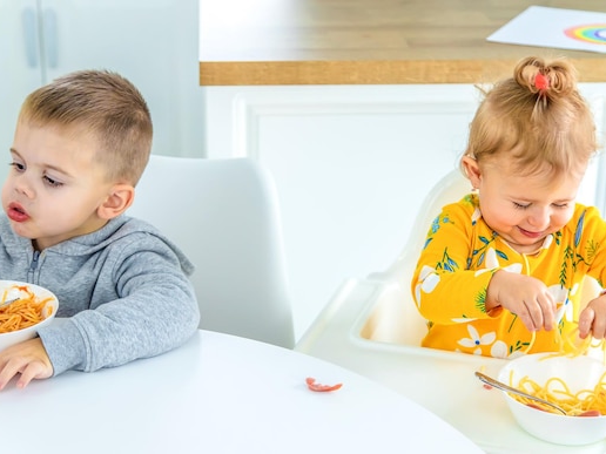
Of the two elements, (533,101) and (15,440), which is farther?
(533,101)

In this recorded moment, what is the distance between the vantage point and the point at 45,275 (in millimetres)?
1388

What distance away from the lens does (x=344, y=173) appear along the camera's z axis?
230 cm

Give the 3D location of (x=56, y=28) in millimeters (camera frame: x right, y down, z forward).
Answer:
(-616, -497, 2552)

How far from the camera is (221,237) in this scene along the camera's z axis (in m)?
1.63

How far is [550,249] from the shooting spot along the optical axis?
5.14ft

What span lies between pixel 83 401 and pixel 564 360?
2.06 feet

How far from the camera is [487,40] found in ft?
7.51

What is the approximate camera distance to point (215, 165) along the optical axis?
1641 mm

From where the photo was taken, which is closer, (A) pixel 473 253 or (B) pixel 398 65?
(A) pixel 473 253

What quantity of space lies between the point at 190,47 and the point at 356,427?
5.68ft

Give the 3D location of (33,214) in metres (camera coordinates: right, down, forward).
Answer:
(-0.36, -0.02, 1.35)

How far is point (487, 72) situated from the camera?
215cm

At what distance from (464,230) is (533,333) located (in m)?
0.19

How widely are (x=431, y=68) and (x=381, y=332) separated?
2.38 ft

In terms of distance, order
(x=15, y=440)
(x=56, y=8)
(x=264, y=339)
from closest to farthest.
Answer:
1. (x=15, y=440)
2. (x=264, y=339)
3. (x=56, y=8)

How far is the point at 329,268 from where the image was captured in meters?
2.41

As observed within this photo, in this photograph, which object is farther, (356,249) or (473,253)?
(356,249)

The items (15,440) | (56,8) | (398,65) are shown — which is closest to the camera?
(15,440)

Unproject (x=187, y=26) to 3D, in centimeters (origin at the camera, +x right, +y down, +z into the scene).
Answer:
(-29, -51, 257)

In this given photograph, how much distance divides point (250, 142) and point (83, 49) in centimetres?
62

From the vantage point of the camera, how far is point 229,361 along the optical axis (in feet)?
3.74

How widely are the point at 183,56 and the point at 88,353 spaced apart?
5.27 ft
